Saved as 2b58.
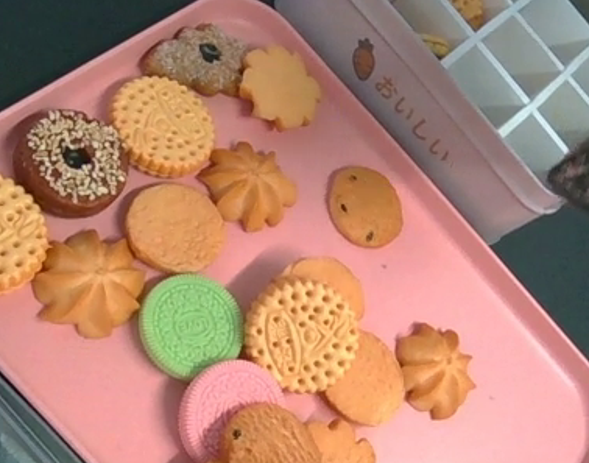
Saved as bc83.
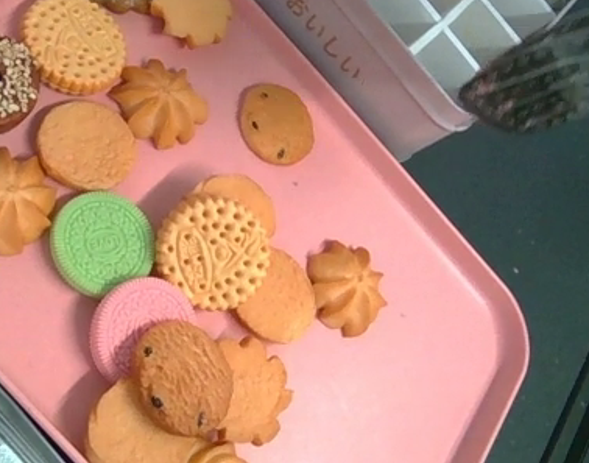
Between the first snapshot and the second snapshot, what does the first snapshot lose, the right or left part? right
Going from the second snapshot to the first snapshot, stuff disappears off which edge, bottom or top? bottom
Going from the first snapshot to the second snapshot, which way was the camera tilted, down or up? down
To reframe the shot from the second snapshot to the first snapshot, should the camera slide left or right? left
